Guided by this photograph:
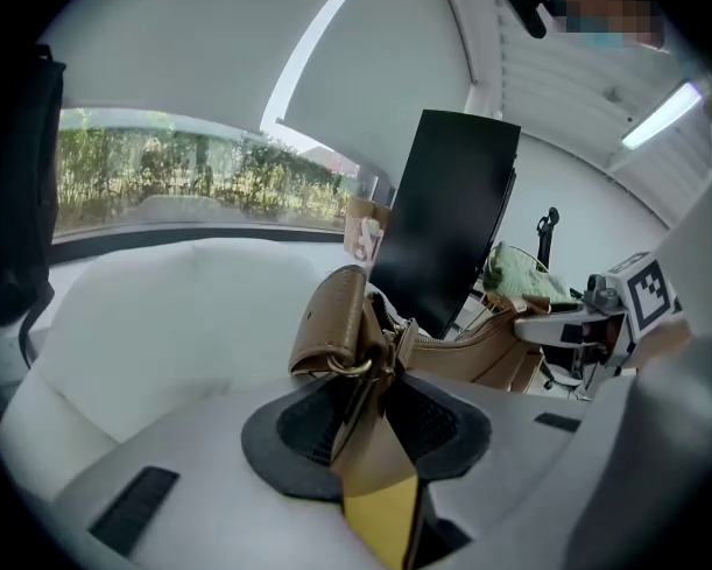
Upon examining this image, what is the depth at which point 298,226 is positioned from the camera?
0.775 meters

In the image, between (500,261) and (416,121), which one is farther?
(416,121)

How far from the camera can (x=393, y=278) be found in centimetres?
66.3

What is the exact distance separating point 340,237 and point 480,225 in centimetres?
69.3

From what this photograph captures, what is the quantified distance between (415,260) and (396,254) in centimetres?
7.4

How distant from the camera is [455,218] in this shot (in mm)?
494

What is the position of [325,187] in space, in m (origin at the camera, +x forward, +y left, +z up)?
(0.813, 0.156, 0.494)

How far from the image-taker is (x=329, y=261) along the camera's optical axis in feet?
2.097

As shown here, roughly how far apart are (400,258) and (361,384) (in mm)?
584

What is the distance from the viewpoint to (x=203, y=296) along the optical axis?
19.7 cm

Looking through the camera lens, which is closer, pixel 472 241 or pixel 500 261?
pixel 472 241

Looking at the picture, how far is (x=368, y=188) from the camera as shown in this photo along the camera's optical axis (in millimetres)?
1022

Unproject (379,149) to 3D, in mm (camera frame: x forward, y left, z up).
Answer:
(718, -108, 655)

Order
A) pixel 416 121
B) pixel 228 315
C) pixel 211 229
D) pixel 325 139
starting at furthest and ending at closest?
1. pixel 416 121
2. pixel 325 139
3. pixel 211 229
4. pixel 228 315

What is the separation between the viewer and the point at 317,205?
2.743 ft

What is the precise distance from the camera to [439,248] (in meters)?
0.541

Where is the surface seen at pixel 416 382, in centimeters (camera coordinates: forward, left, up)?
(7.8, -3.0, -4.9)

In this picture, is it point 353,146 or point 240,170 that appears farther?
point 353,146

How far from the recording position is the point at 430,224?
0.542 m

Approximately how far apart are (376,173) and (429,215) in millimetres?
441

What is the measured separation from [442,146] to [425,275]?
45.4cm

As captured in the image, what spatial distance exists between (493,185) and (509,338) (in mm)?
507

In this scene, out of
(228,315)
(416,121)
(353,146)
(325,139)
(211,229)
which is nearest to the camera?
(228,315)
